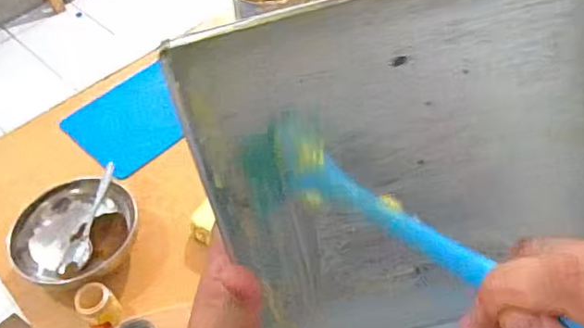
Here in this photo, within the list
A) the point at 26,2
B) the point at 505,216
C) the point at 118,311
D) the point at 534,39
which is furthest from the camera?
the point at 26,2

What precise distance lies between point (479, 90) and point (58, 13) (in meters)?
2.451

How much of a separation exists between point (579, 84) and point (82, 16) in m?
2.419

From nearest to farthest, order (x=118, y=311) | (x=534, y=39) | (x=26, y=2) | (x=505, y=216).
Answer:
(x=534, y=39) < (x=505, y=216) < (x=118, y=311) < (x=26, y=2)

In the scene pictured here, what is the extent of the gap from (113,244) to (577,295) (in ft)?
2.375

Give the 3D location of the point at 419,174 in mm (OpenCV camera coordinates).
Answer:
(73, 6, 308)

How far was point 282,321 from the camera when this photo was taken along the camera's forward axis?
1.148ft

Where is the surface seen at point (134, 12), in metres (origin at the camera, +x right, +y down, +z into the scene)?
(-0.681, -0.660, 2.394)

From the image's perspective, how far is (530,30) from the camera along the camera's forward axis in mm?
277

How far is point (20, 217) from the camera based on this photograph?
775 mm

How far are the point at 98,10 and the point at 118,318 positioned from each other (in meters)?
1.986

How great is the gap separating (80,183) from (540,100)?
2.205 feet

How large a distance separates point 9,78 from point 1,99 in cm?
9.9

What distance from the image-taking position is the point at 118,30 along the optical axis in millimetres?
2351

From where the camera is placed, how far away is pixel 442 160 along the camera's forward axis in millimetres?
304

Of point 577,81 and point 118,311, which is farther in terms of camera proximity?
point 118,311

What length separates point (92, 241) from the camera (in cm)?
80.1

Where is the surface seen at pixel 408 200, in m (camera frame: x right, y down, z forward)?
(0.068, 0.021, 0.314)

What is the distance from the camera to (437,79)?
0.286 m

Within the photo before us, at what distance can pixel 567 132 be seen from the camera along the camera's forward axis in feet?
0.990

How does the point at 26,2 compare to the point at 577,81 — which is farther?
the point at 26,2

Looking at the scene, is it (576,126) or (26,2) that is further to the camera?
(26,2)

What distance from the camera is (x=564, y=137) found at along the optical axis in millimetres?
303
